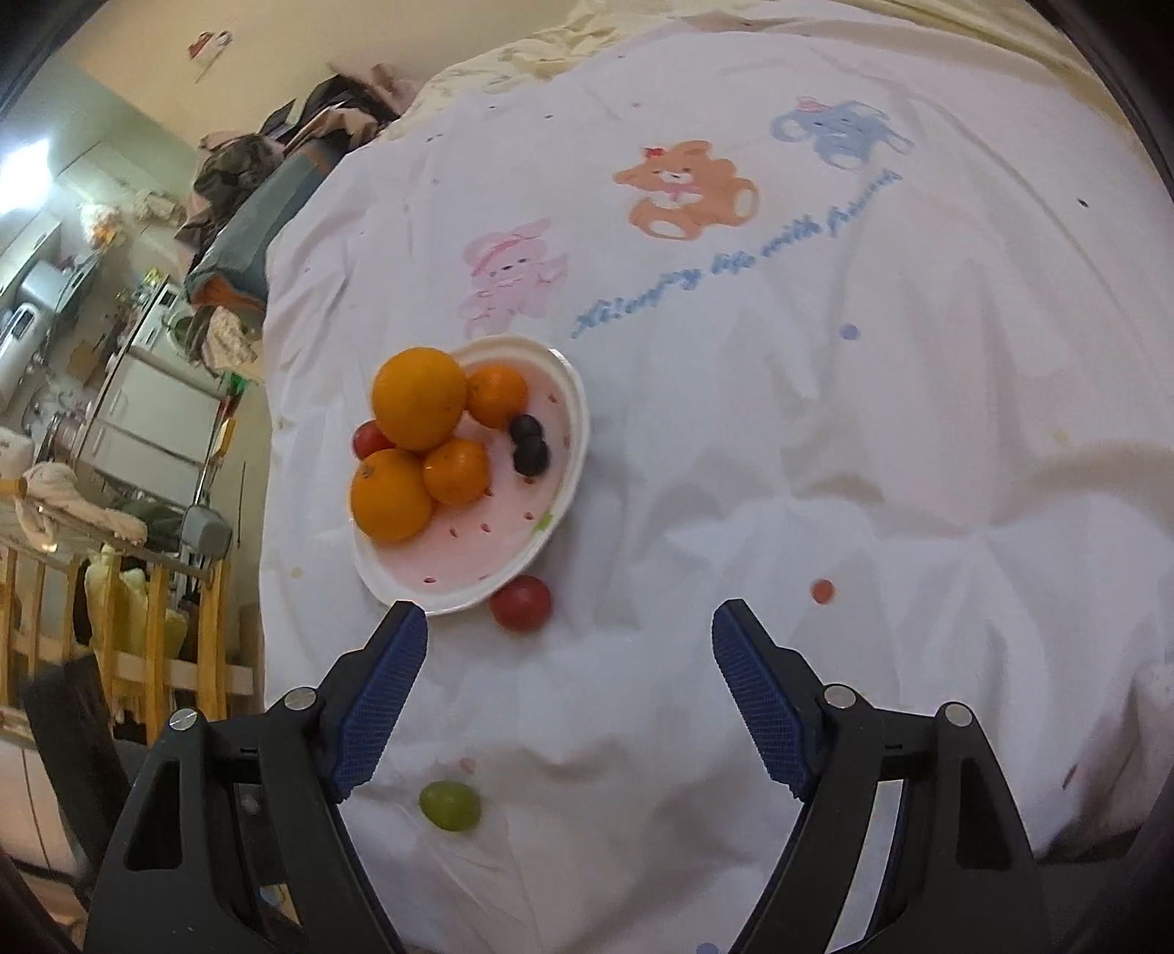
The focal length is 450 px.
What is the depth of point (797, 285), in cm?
22.8
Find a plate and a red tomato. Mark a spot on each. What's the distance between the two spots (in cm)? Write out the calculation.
Plate: pixel (470, 551), depth ≈ 28.2 cm
Red tomato: pixel (519, 607), depth ≈ 23.0 cm
Offset across the image ≈ 4.3 cm
Depth offset = 28.2 - 23.0 = 5.2 cm
Distance = √(offset across the image² + depth offset²) = √(4.3² + 5.2²) = 6.7 cm
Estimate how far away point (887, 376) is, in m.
0.181
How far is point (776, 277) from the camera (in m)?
0.236
